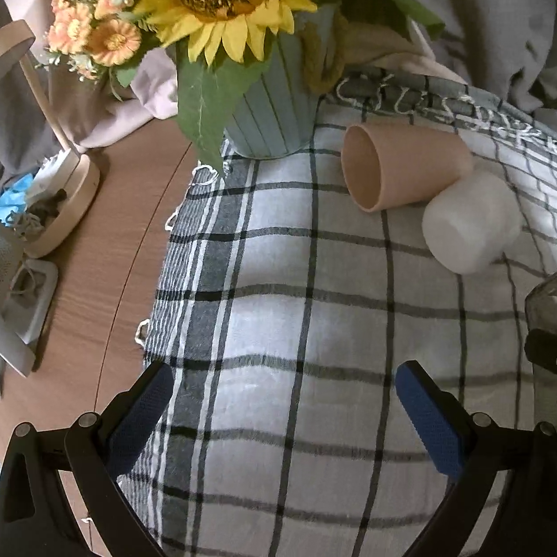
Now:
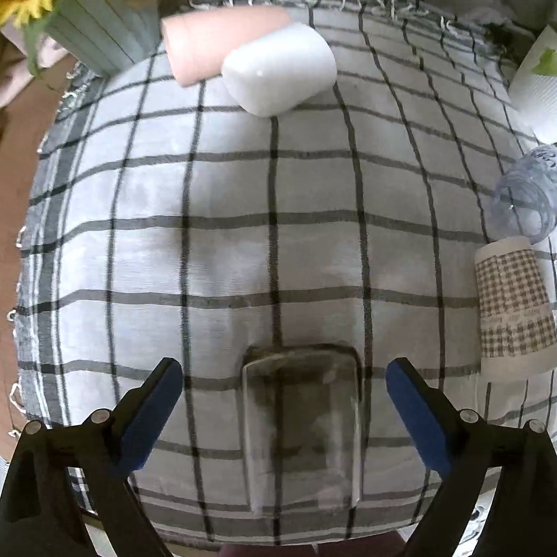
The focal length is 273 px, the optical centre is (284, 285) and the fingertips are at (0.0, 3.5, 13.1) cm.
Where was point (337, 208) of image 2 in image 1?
[507, 370]
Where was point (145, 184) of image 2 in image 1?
[341, 329]
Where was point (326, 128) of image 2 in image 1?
[497, 285]
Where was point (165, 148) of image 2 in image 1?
[356, 286]
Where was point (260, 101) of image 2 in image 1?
[467, 260]
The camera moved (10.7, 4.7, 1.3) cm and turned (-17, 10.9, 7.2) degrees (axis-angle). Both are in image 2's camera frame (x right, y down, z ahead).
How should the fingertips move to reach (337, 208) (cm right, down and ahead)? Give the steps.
In image 1: (507, 370)
Lens distortion: too large to triangulate
Estimated depth ~ 17.9 cm
Right of the camera ~ 3.7 cm
Down from the camera ~ -5.3 cm
From the fingertips = (right, down, depth) - fingertips = (3.7, -5.3, 17.9) - (0.0, 3.5, 13.1) = (3.7, -8.8, 4.8) cm
Between the fingers? no
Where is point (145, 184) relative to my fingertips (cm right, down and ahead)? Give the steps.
In image 1: (341, 329)
Lens distortion: too large to triangulate
Estimated depth ~ 17.6 cm
Right of the camera ~ -10.4 cm
Down from the camera ~ -7.6 cm
From the fingertips = (right, down, depth) - fingertips = (-10.4, -7.6, 17.6) - (0.0, 3.5, 13.1) = (-10.4, -11.1, 4.5) cm
Between the fingers? no
